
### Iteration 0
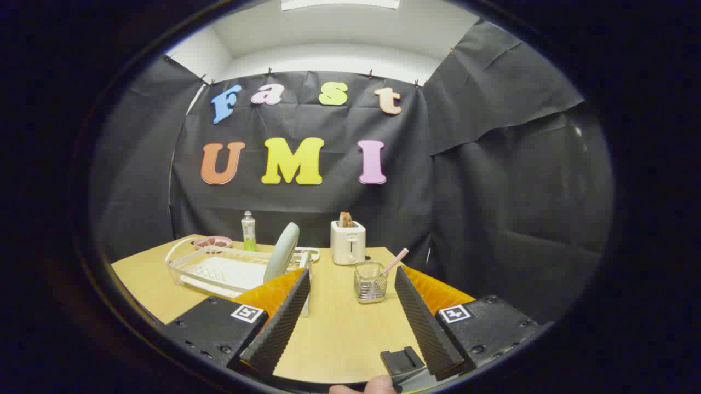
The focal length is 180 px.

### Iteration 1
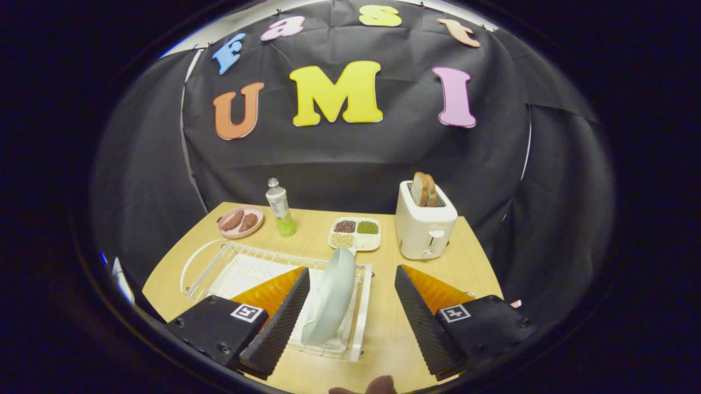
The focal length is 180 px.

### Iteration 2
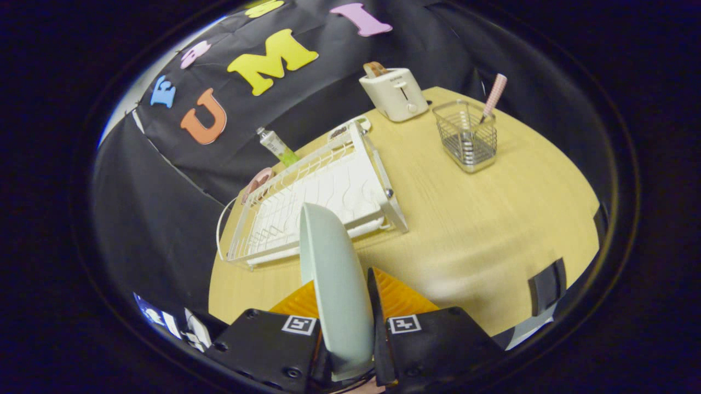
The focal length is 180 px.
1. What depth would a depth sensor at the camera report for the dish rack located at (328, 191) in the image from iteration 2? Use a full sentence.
The dish rack located at (328, 191) in the image from iteration 2 lies at roughly 15.8 inches from the camera.
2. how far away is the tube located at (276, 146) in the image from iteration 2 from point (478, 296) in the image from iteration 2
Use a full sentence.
The 3D distance between point (478, 296) in the image from iteration 2 and the tube located at (276, 146) in the image from iteration 2 comes to 26.1 inches.
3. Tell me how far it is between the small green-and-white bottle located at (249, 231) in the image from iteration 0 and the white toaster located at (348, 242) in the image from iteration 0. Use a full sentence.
A straight line from the small green-and-white bottle located at (249, 231) in the image from iteration 0 to the white toaster located at (348, 242) in the image from iteration 0 would be 16.8 inches long.
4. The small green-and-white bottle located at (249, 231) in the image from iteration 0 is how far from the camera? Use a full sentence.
From the lens, the small green-and-white bottle located at (249, 231) in the image from iteration 0 is about 25.5 inches away.
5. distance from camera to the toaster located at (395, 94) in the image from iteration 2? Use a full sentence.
The distance from the camera to the toaster located at (395, 94) in the image from iteration 2 comes out to 15.0 inches.
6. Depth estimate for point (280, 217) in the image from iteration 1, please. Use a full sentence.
The distance from the camera to point (280, 217) in the image from iteration 1 comes out to 20.8 inches.
